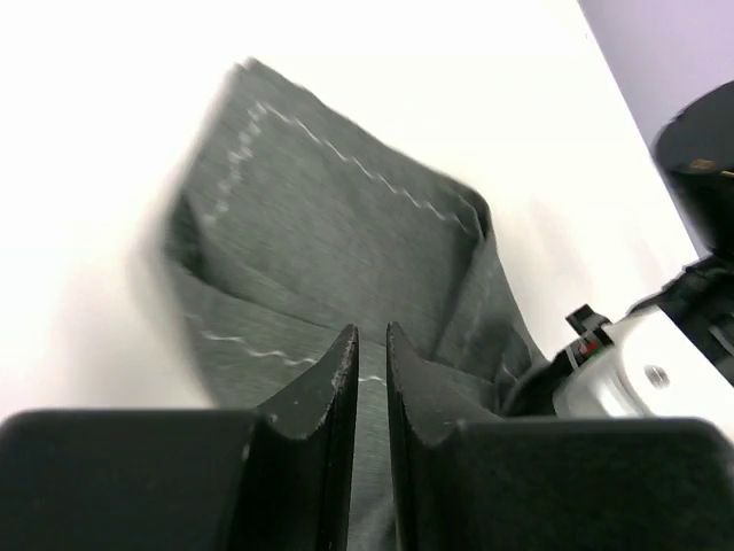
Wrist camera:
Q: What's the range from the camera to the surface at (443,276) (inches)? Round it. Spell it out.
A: thirteen inches
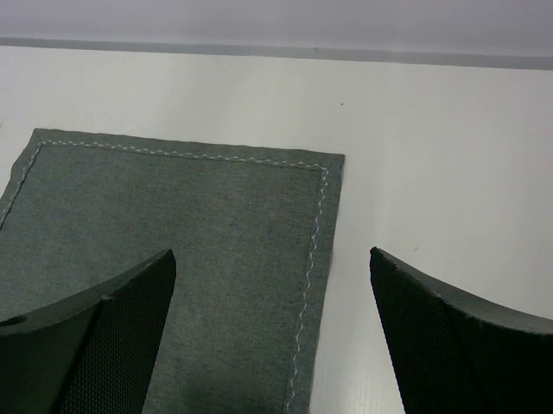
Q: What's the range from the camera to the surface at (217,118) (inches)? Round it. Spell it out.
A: nineteen inches
